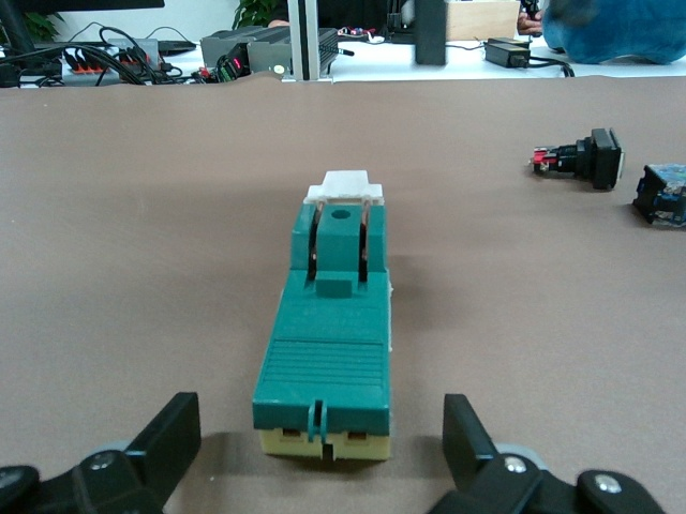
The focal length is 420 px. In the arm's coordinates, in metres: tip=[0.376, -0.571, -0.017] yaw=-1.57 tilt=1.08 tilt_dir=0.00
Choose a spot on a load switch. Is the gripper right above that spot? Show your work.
Load switch: pixel (328, 343)
Where the gripper would land: (320, 418)
Error right in the image: about 0.005 m
Error up in the image: about 0.003 m
Image right, in the arm's axes = (cos(yaw), sin(yaw)) = (cos(-1.57), sin(-1.57)) = (0.001, -1.000)
Image up, in the arm's axes = (-sin(yaw), cos(yaw)) = (1.000, 0.001)
Move = error right * image right + error up * image up = 0.005 * (0.001, -1.000) + 0.003 * (1.000, 0.001) = (0.003, -0.005) m
Goal = tip + move = (0.376, -0.571) + (0.003, -0.005) = (0.379, -0.576) m
Length of the move = sqrt(0.003^2 + (-0.005)^2) = 0.006 m
Lined up (within 0.02 m)? 0.006 < 0.02, so yes
